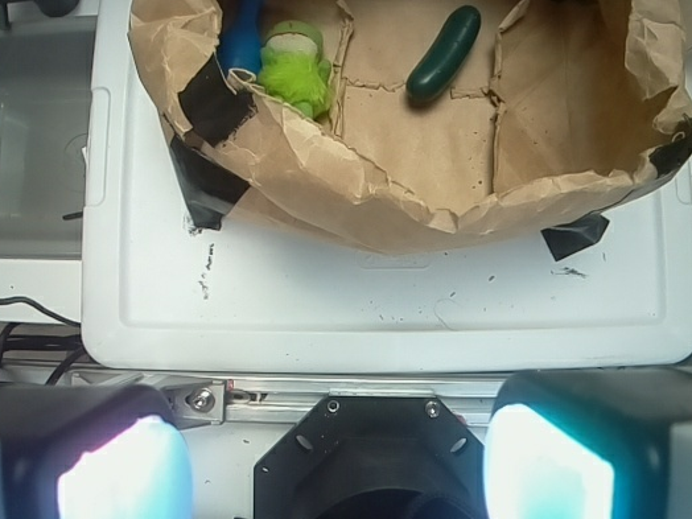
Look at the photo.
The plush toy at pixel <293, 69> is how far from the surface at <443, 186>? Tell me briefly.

Close to 11.8 cm.

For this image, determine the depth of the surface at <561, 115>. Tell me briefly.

Somewhere near 28.9 cm.

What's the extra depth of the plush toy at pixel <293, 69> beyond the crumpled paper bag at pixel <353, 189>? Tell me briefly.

About 9.3 cm.

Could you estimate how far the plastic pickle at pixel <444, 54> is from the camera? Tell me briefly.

Somewhere near 26.9 cm.

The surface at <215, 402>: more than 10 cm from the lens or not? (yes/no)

yes

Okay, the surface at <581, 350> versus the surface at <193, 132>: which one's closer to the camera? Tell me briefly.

That's the surface at <193, 132>.

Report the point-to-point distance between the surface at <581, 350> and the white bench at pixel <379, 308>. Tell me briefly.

~13.1 cm

